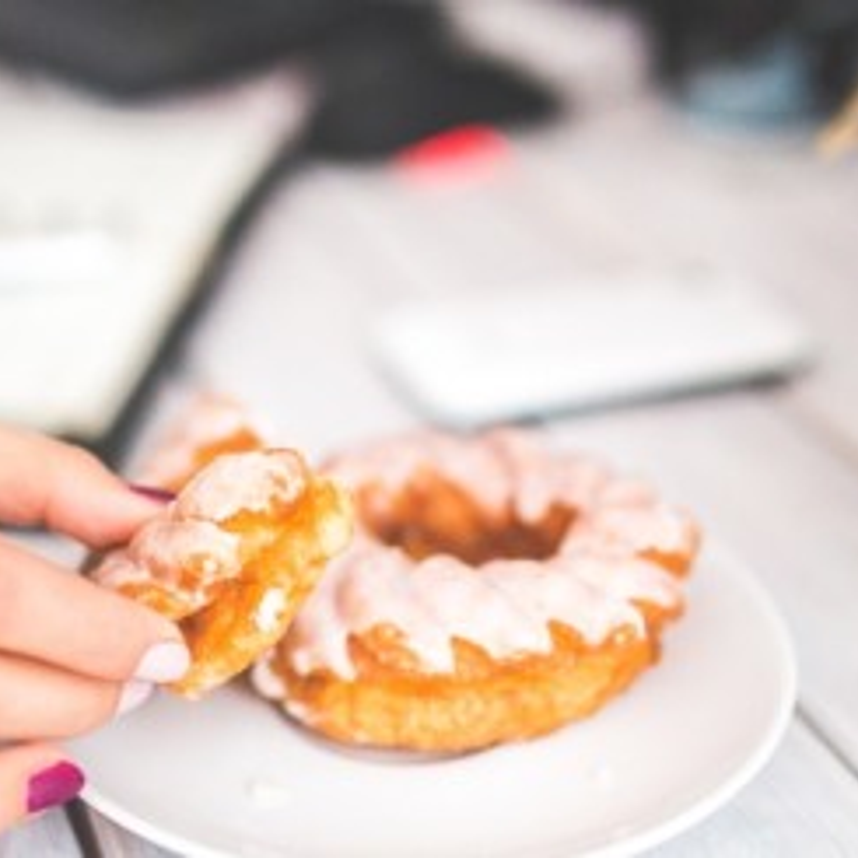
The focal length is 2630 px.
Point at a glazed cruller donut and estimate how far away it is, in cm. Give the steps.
Position in the image: (481, 597)
Edge pixels: (253, 681), (691, 520)
Span in the image = sqrt((691 - 253)**2 + (681 - 520)**2) = 467 px
True span ~ 8.7 cm
Distance = focal length * true span / span in the image = 2630 * 8.7 / 467 = 49.0 cm
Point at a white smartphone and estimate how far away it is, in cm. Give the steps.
Position in the image: (583, 344)
Edge pixels: (379, 362), (800, 327)
Span in the image = sqrt((800 - 379)**2 + (362 - 327)**2) = 422 px
True span ~ 10.4 cm
Distance = focal length * true span / span in the image = 2630 * 10.4 / 422 = 64.8 cm
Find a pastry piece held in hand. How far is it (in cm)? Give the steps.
Position in the image: (232, 558)
Edge pixels: (173, 688), (313, 471)
Span in the image = sqrt((313 - 173)**2 + (688 - 471)**2) = 258 px
True span ~ 4.6 cm
Distance = focal length * true span / span in the image = 2630 * 4.6 / 258 = 46.9 cm
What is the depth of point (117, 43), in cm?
83.8
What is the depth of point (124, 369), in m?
0.611
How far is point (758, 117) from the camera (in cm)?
79.4
